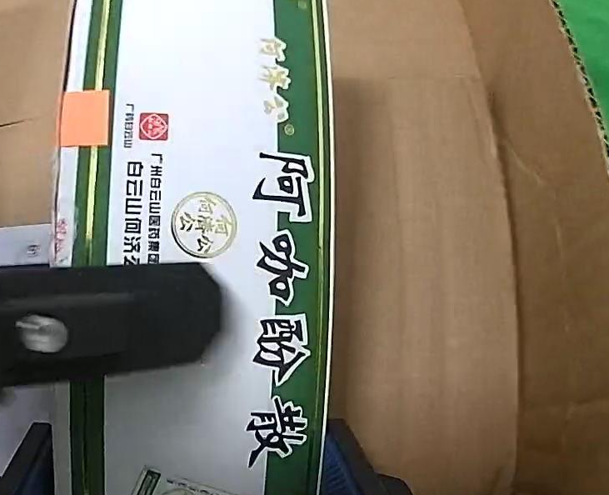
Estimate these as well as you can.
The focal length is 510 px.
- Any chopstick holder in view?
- No.
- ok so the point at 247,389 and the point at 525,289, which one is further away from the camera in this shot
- The point at 525,289.
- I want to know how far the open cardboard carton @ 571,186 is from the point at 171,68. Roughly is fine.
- 4 inches.
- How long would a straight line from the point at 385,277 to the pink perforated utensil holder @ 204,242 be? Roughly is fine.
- Not in frame.
